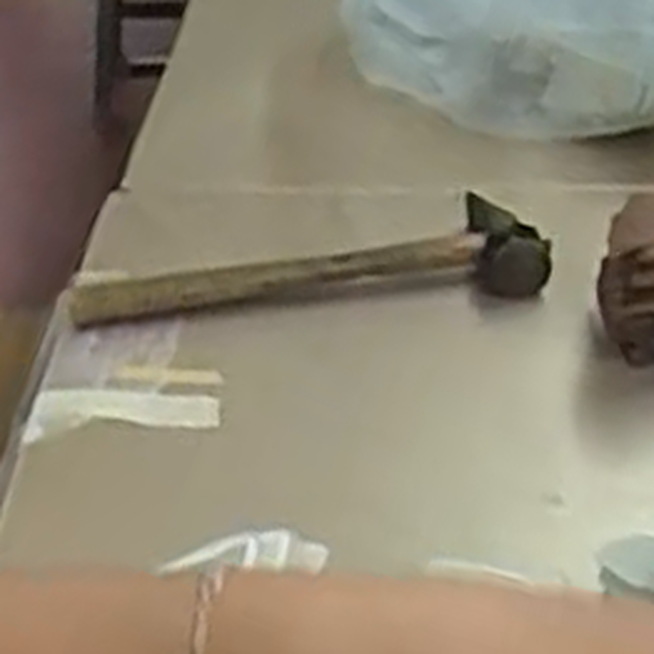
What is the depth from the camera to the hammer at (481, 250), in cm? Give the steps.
Edge pixels: (78, 277), (552, 244)
Actual size across the line of sight ≈ 25.3 cm
Size in the image = √((552 - 78)² + (277 - 244)²) = 475 px
Focal length ≈ 1470 px
Depth = focal length · actual size / size in the image = 1470 · 25.3 / 475 = 78.3 cm
